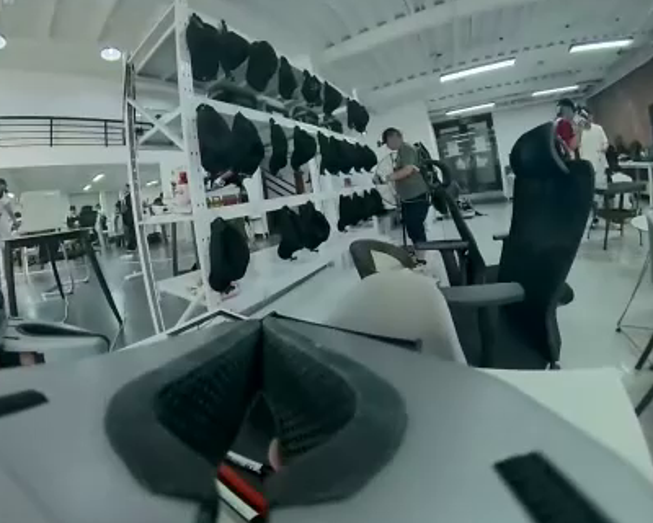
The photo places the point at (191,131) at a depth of 0.66 meters.
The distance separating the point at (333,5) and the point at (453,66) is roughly 2.77 meters.
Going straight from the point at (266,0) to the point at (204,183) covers 2.13 meters.
